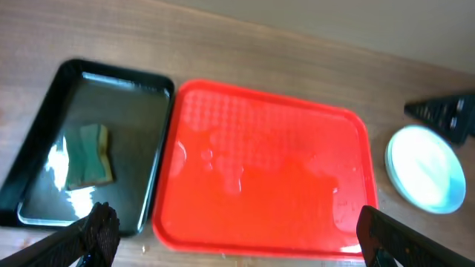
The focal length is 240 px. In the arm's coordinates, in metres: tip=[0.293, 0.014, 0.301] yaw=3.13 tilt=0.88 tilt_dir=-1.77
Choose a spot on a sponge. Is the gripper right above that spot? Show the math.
Sponge: pixel (90, 173)
Where the gripper would land: (192, 231)
Gap right in the image ≈ -0.156 m
Gap up in the image ≈ 0.077 m
Image right, in the arm's axes = (cos(yaw), sin(yaw)) = (cos(3.13), sin(3.13)) = (-1.000, 0.012)
Image up, in the arm's axes = (-sin(yaw), cos(yaw)) = (-0.012, -1.000)
Move = gap right × image right + gap up × image up = -0.156 × (-1.000, 0.012) + 0.077 × (-0.012, -1.000) = (0.155, -0.079) m
New position = tip + move = (0.293, 0.014) + (0.155, -0.079) = (0.448, -0.065) m
Length of the move = √(0.155² + (-0.079)²) = 0.174 m
Lined up (within 0.02 m)? 0.174 ≥ 0.02, so no
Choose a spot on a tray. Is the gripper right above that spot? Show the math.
Tray: pixel (119, 97)
Where the gripper would land: (192, 231)
Gap right in the image ≈ -0.145 m
Gap up in the image ≈ 0.219 m
Image right, in the arm's axes = (cos(yaw), sin(yaw)) = (cos(3.13), sin(3.13)) = (-1.000, 0.012)
Image up, in the arm's axes = (-sin(yaw), cos(yaw)) = (-0.012, -1.000)
Move = gap right × image right + gap up × image up = -0.145 × (-1.000, 0.012) + 0.219 × (-0.012, -1.000) = (0.142, -0.221) m
New position = tip + move = (0.293, 0.014) + (0.142, -0.221) = (0.435, -0.207) m
Length of the move = √(0.142² + (-0.221)²) = 0.263 m
Lined up (within 0.02 m)? 0.263 ≥ 0.02, so no
